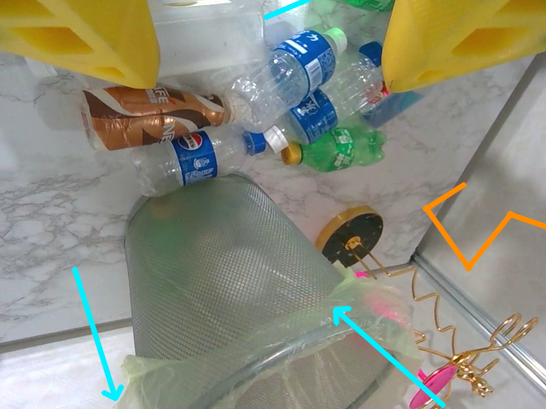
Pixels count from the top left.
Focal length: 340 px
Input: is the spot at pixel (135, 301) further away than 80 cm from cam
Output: No
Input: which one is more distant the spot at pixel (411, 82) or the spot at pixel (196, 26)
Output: The spot at pixel (196, 26)
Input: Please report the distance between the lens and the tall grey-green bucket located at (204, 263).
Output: 30.6 cm
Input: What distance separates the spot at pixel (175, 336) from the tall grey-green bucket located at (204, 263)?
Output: 6.7 cm
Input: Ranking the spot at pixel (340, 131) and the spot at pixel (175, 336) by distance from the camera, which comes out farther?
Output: The spot at pixel (340, 131)
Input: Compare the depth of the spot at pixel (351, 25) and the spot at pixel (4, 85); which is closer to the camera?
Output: The spot at pixel (4, 85)
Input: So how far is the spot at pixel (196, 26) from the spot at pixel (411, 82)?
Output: 27.1 cm
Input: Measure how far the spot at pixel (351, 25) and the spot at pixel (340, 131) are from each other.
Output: 13.2 cm
